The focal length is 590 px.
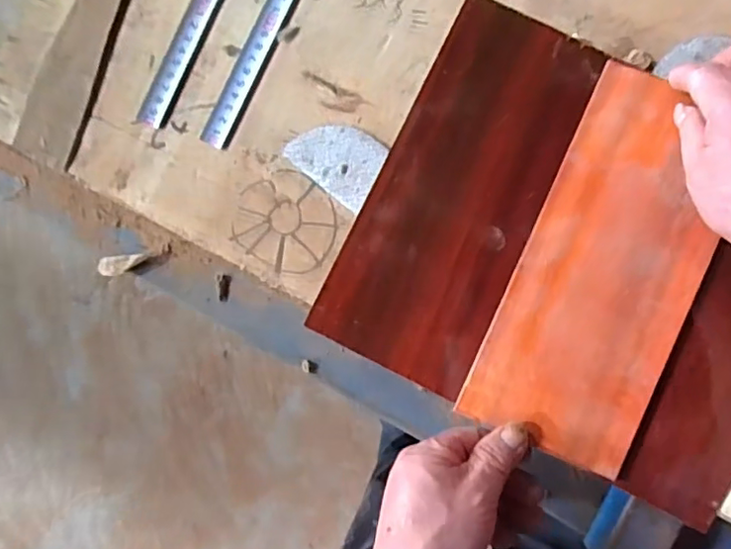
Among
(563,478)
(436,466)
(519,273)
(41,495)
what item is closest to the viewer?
(436,466)

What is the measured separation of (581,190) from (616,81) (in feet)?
0.24

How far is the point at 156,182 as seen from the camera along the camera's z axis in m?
0.47

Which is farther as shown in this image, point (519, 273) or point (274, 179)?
point (274, 179)

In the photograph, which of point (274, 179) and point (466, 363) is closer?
point (466, 363)

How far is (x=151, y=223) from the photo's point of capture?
0.48m

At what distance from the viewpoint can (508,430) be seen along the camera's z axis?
361mm

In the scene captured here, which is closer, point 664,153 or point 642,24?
point 664,153

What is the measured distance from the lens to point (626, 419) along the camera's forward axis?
358 millimetres

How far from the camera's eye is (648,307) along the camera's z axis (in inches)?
14.07

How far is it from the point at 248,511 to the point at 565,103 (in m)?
1.18

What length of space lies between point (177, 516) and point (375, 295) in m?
1.13

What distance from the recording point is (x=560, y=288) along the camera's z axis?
36.9 centimetres

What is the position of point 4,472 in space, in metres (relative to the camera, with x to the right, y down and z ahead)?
(-0.767, 0.430, 1.406)

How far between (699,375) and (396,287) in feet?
0.69

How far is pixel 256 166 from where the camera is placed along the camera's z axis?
1.499 feet

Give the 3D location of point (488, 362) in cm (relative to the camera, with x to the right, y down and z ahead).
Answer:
(8.1, 5.7, 37.9)

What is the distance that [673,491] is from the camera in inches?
14.23

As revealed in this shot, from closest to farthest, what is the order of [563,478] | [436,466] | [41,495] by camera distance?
[436,466] → [563,478] → [41,495]

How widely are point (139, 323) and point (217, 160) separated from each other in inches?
39.62

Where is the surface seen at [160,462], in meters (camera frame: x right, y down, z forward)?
(-0.428, 0.405, 1.345)

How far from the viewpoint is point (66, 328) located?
140.5cm
